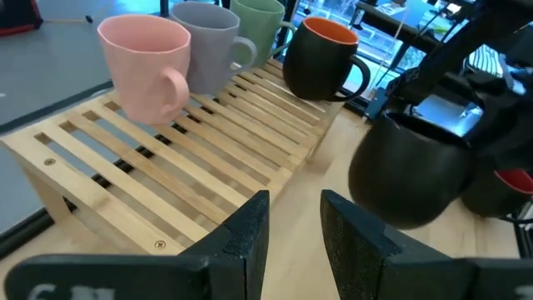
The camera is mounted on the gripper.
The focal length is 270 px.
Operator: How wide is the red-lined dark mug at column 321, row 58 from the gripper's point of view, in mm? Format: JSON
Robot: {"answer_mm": 110}
